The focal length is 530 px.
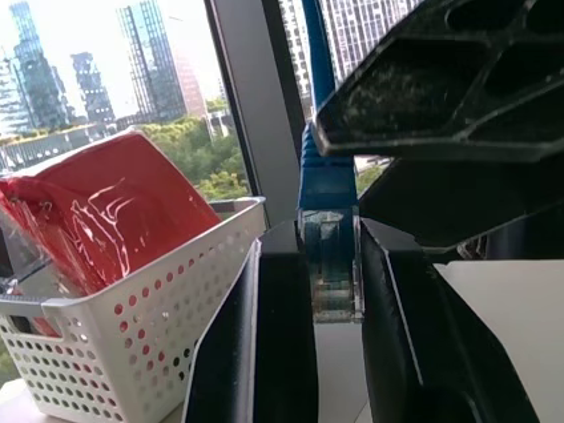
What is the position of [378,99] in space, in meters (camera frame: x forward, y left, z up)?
(0.079, -0.014, 0.017)

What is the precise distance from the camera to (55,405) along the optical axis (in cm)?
47.3

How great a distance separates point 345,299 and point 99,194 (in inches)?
18.46

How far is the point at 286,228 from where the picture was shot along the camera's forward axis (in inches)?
3.67

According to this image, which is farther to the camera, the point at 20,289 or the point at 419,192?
the point at 20,289

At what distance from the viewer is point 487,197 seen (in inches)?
4.77

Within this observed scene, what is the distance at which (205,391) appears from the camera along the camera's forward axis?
6.1cm

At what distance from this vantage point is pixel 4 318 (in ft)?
1.50

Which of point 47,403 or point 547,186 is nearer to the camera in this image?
point 547,186

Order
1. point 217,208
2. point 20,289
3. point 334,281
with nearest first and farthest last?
1. point 334,281
2. point 20,289
3. point 217,208

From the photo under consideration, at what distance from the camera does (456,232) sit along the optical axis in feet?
0.40

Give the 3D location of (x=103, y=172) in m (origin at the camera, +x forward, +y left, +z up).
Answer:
(0.542, 0.185, 0.041)

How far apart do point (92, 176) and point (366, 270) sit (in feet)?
1.62

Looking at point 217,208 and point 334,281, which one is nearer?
point 334,281

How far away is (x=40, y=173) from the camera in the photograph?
1.645 feet

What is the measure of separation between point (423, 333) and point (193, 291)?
44.1 centimetres

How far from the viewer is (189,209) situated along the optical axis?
1.857 feet

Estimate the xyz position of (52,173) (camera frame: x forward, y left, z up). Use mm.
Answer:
(508, 222, 37)

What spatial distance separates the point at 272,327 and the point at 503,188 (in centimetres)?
7.8

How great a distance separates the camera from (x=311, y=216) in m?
0.09

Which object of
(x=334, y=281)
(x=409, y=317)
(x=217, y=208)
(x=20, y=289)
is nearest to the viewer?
(x=409, y=317)

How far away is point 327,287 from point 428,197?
0.122ft

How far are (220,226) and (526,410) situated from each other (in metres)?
0.47
